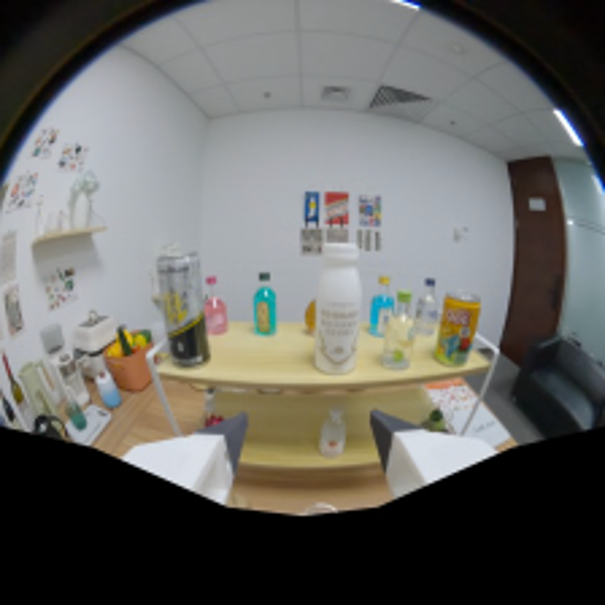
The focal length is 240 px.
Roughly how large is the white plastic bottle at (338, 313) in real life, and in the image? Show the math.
Actual size ≈ 14.7 cm
Edges: (338, 244), (338, 374)
Size in pixels = 374 - 244 = 130 px
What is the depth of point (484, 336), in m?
2.249
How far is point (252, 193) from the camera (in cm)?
190.1
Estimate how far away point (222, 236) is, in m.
2.002
